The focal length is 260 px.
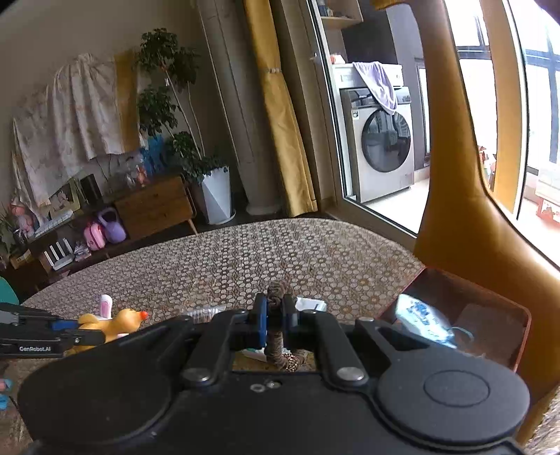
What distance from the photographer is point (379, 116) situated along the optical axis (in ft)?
5.020

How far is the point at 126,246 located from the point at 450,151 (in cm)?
192.1

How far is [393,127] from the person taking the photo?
1.605 metres

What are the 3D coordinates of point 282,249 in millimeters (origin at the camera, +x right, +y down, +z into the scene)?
(16, 24, 565)

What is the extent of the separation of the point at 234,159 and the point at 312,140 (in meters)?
0.616

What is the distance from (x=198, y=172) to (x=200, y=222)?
16.09 inches

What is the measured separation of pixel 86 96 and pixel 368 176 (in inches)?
84.28

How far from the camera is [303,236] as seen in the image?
0.590m

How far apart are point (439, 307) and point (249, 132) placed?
1548 millimetres

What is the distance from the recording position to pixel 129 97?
56.75 inches

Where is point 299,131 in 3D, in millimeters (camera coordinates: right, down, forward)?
(146, -657, 1496)

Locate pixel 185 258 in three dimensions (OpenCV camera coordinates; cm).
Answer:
(-22.3, 4.8, 61.9)

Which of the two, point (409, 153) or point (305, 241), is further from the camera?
point (409, 153)

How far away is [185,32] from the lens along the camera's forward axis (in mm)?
1312

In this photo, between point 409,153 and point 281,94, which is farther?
point 409,153

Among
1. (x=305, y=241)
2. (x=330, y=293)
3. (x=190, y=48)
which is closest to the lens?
(x=330, y=293)

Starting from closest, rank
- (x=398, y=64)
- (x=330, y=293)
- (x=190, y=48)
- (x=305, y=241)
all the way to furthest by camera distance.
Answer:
(x=330, y=293) → (x=305, y=241) → (x=190, y=48) → (x=398, y=64)

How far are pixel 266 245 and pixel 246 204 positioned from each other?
4.741ft

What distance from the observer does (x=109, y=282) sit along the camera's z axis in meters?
0.593

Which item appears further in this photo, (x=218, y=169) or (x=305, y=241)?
(x=218, y=169)

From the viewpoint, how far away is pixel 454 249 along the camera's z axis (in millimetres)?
569

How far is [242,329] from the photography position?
0.301ft

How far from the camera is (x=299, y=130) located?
58.90 inches
